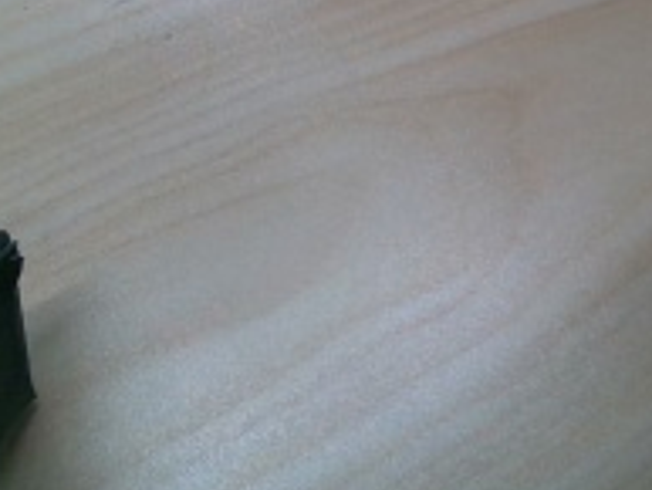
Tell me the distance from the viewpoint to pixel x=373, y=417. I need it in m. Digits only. 0.098
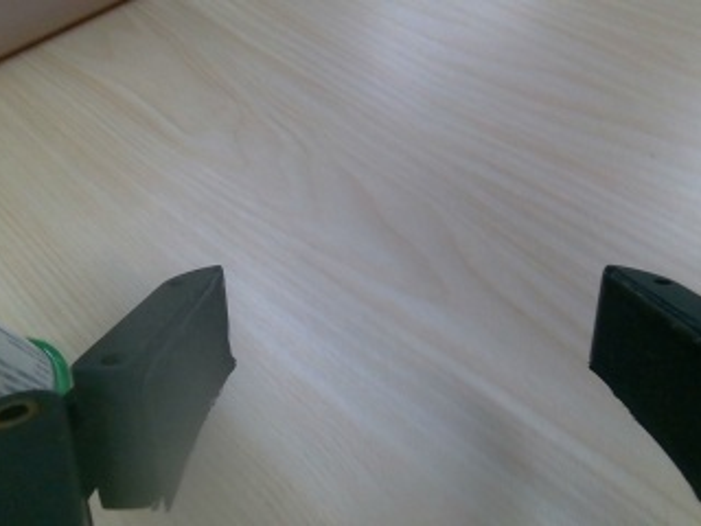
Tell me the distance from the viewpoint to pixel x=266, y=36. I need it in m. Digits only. 0.241
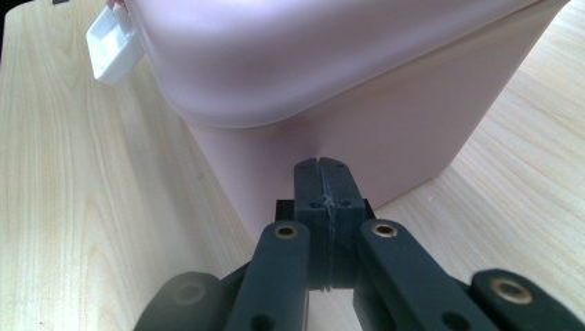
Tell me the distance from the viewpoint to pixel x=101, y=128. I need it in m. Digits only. 0.258
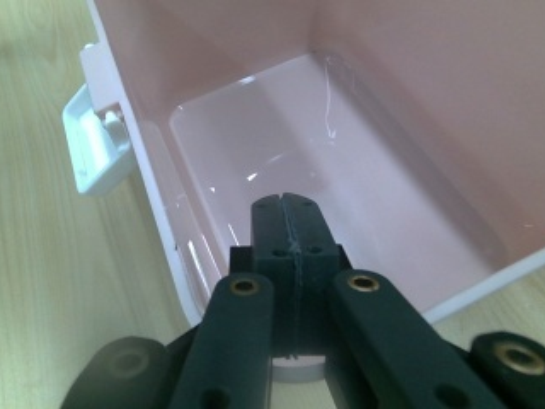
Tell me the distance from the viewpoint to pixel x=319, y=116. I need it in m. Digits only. 0.263
